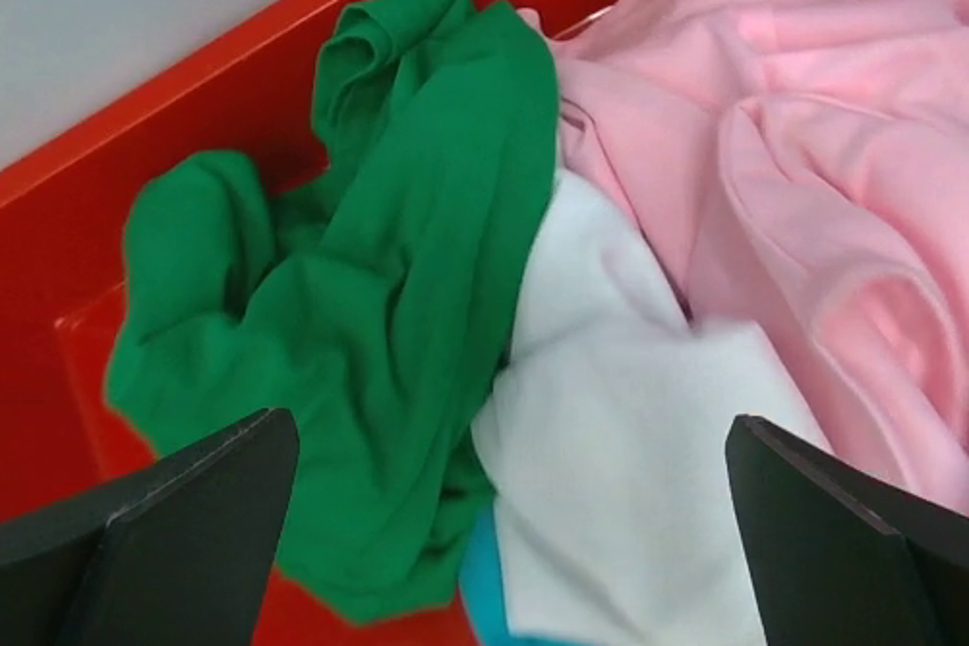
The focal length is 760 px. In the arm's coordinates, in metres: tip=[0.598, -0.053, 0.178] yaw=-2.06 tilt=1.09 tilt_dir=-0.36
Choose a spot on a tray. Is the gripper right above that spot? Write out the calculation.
Tray: at (14, 269)
Where the gripper would land: (562, 455)
Error right in the image ≈ -0.224 m
Error up in the image ≈ 0.076 m
Image right, in the arm's axes = (cos(yaw), sin(yaw)) = (cos(-2.06), sin(-2.06)) = (-0.470, -0.883)
Image up, in the arm's axes = (-sin(yaw), cos(yaw)) = (0.883, -0.470)
Move = error right × image right + error up × image up = -0.224 × (-0.470, -0.883) + 0.076 × (0.883, -0.470) = (0.172, 0.162) m
New position = tip + move = (0.598, -0.053) + (0.172, 0.162) = (0.770, 0.109) m
Distance to move = √(0.172² + 0.162²) = 0.236 m
Lined up (within 0.02 m)? 0.236 ≥ 0.02, so no
